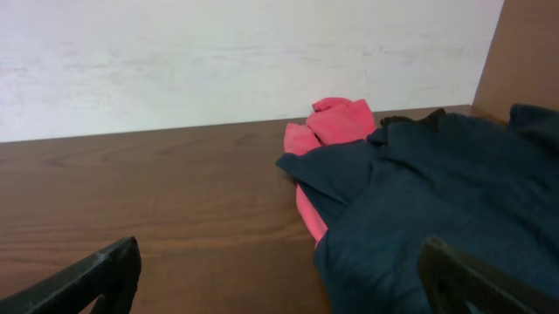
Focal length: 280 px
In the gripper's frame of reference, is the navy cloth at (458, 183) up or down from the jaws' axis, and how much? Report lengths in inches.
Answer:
down 3.8
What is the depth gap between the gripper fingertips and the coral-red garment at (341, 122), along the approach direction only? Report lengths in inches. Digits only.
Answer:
16.5
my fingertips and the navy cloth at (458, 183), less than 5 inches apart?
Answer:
Nope
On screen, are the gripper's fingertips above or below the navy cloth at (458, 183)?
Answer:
Below
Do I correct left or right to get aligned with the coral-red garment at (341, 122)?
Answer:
right
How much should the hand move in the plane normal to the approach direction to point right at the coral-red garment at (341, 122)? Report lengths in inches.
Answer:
right 4.4, then down 3.4
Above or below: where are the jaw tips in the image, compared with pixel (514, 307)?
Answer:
Above
